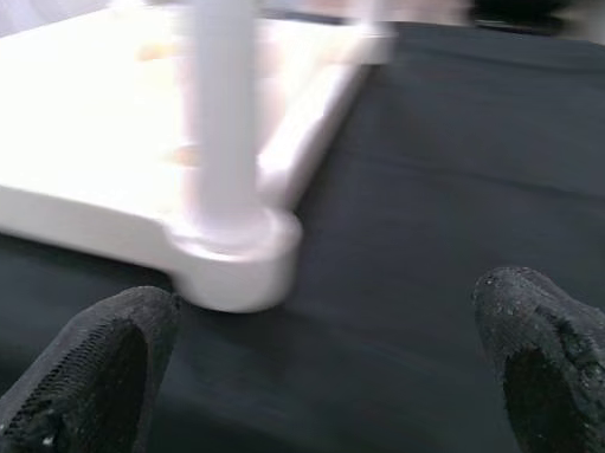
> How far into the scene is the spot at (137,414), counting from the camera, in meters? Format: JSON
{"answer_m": 0.076}
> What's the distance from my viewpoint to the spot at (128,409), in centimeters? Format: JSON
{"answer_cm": 7.3}
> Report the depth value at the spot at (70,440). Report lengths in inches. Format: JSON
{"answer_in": 2.4}
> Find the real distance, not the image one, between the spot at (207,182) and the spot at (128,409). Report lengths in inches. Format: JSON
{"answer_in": 4.3}
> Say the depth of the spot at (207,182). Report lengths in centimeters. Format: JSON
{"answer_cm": 17.3}
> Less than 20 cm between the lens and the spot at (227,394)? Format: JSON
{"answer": true}
